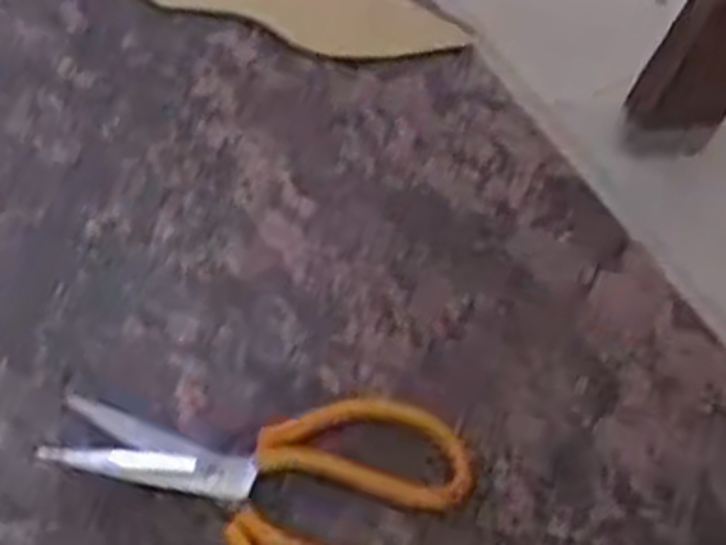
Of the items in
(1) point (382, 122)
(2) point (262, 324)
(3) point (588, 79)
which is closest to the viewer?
(2) point (262, 324)

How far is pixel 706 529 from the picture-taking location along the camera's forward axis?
0.673 metres

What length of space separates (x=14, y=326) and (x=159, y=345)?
0.082 m

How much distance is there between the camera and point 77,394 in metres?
0.680

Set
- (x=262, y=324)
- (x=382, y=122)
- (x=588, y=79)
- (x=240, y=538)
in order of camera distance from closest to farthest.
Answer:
(x=240, y=538) < (x=262, y=324) < (x=382, y=122) < (x=588, y=79)

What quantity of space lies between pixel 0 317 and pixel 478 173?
301mm

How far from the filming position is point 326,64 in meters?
0.840

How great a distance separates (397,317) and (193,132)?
0.595 ft

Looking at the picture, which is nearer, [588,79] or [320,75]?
[320,75]

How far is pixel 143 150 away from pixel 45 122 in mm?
70

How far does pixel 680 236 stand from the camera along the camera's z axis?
2.523 feet

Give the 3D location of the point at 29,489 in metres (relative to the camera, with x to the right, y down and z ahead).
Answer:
(-0.170, 0.110, 0.649)

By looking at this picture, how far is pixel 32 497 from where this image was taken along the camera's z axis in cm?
64.8

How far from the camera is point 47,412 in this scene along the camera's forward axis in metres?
0.671

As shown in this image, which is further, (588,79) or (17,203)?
(588,79)

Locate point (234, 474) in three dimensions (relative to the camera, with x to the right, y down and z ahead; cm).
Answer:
(-6.5, 10.1, 65.7)

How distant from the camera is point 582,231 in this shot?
0.779 metres

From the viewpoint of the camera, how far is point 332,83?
82.0cm

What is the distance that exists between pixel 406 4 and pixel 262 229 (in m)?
0.214

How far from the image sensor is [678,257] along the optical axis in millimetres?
764

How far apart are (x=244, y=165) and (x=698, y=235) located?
0.270 metres

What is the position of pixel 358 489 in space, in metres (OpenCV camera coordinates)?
(-0.004, 0.109, 0.666)

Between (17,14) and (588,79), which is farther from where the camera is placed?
(588,79)
